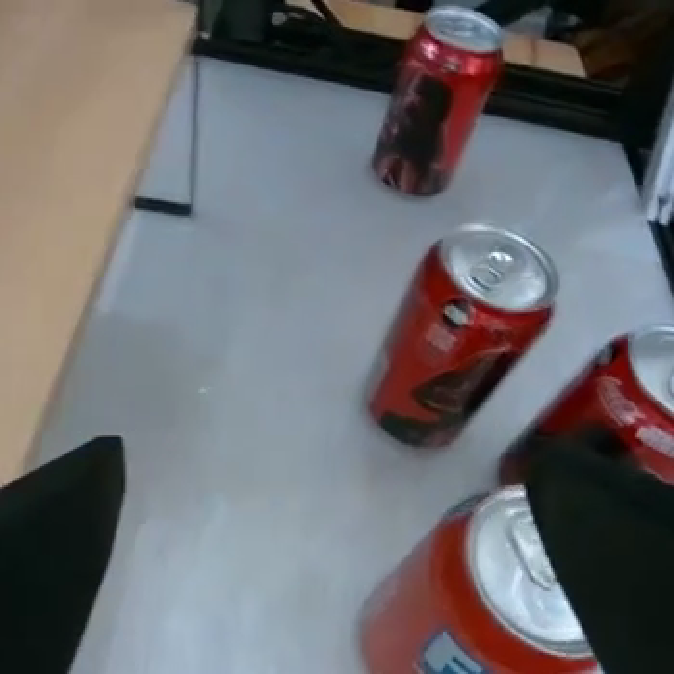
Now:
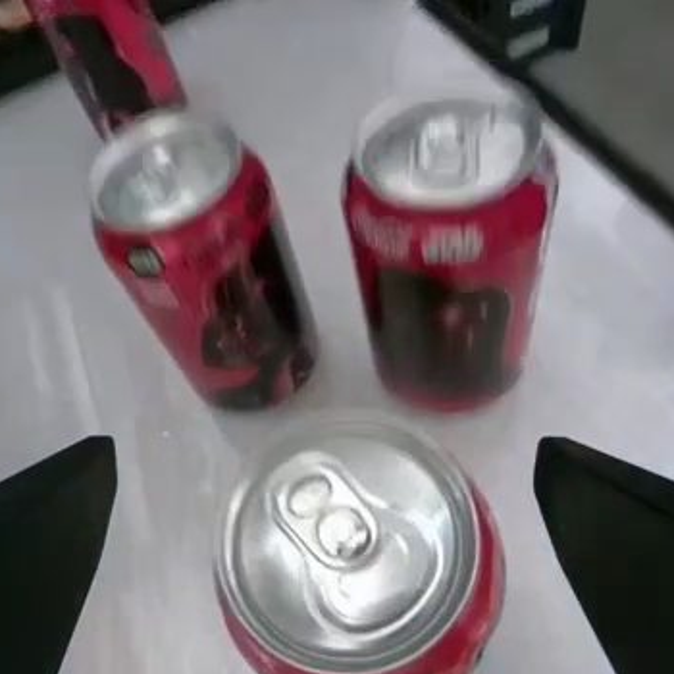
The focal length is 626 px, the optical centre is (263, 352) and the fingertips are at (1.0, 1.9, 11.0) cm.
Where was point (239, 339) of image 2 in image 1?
[451, 396]
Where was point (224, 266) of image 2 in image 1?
[494, 349]
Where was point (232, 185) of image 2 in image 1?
[537, 310]
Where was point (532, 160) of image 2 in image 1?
out of view
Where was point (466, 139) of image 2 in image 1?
out of view
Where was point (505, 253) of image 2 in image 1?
out of view
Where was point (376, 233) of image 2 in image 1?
[616, 399]
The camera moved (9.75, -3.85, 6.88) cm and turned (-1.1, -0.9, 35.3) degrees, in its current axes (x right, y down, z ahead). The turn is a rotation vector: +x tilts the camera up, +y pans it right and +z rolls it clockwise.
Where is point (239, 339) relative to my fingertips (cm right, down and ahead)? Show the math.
Match in image 1: (451, 396)
Lens distortion: small
With the camera's turn undone = (451, 396) rotated by (1.1, 0.9, -35.3) degrees = (448, 265)
Parallax in x = 448 − 239 = 209 px
Pixels from centre = 448 − 263 = 185 px
Depth = (focal length × move right − pixels from centre × move ahead) ÷ parallax = (626 × 9.75 − 185 × 6.88) ÷ 209 = (6103.5 − 1272.8) ÷ 209 = 4830.7 ÷ 209 = 23.1 cm
Right of the camera = (x − centre x) × depth ÷ focal length = (239 − 263) × 23.1 ÷ 626 = -0.9 cm
Down from the camera = (y − centre y) × depth ÷ focal length = (339 − 352) × 23.1 ÷ 626 = -0.5 cm
Offset = (right, down, depth) − fingertips = (-0.9, -0.5, 23.1) − (1.0, 1.9, 11.0) = (-1.9, -2.4, 12.1) cm
Between the fingers? no
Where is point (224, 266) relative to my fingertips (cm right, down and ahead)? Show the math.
Match in image 1: (494, 349)
Lens distortion: small
With the camera's turn undone = (494, 349) rotated by (1.1, 0.9, -35.3) degrees = (457, 201)
Parallax in x = 457 − 224 = 233 px
Pixels from centre = 457 − 263 = 194 px
Depth = (focal length × move right − pixels from centre × move ahead) ÷ parallax = (626 × 9.75 − 194 × 6.88) ÷ 233 = (6103.5 − 1334.72) ÷ 233 = 4768.78 ÷ 233 = 20.5 cm
Right of the camera = (x − centre x) × depth ÷ focal length = (224 − 263) × 20.5 ÷ 626 = -1.3 cm
Down from the camera = (y − centre y) × depth ÷ focal length = (266 − 352) × 20.5 ÷ 626 = -2.8 cm
Offset = (right, down, depth) − fingertips = (-1.3, -2.8, 20.5) − (1.0, 1.9, 11.0) = (-2.3, -4.7, 9.5) cm
Between the fingers? no
